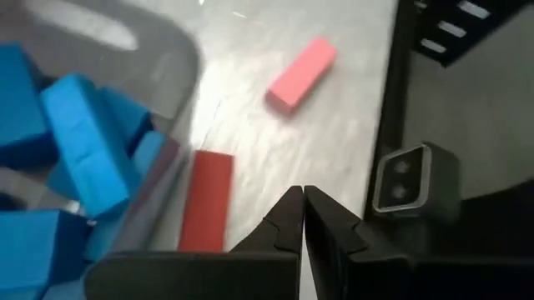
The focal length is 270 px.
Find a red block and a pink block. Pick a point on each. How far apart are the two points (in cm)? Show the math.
Red block: at (205, 200), depth ~ 16.2 cm
Pink block: at (302, 74), depth ~ 20.9 cm
Gap in the image plane ~ 10.9 cm
Depth gap = 20.9 - 16.2 = 4.7 cm
Total distance = sqrt(gap in the image plane**2 + depth gap**2) = sqrt(10.9**2 + 4.7**2) = 11.9 cm
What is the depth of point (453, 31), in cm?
47.1
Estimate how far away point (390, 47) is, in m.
0.269
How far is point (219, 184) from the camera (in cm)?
16.7
